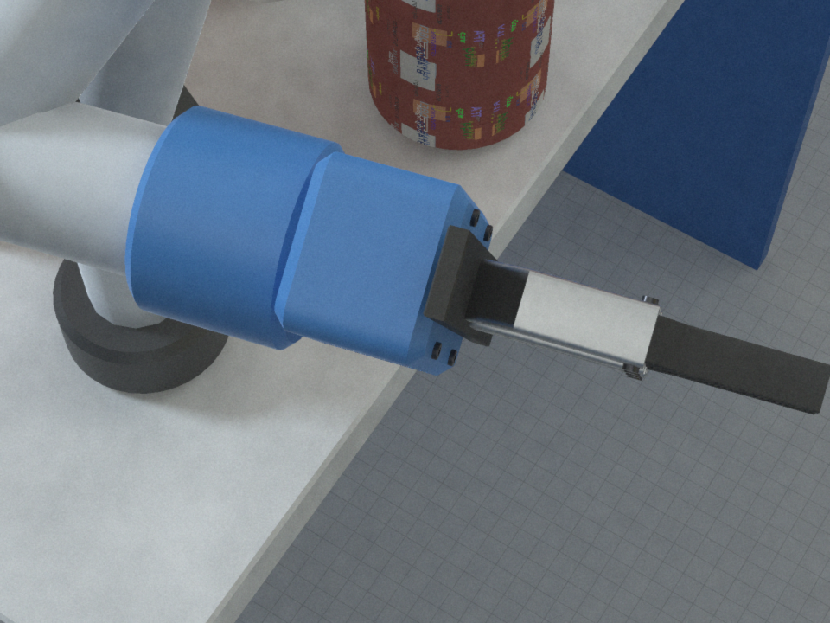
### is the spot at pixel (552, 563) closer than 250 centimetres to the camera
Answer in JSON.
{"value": true}

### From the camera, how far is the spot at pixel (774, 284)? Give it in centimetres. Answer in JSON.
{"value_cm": 166}

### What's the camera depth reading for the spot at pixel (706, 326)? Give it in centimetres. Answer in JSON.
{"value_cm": 164}

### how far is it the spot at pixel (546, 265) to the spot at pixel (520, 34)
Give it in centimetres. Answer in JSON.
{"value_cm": 89}

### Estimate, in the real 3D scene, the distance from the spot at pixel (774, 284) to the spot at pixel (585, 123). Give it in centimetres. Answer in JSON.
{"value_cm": 82}

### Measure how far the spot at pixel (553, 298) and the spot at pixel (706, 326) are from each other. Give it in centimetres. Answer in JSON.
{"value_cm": 120}

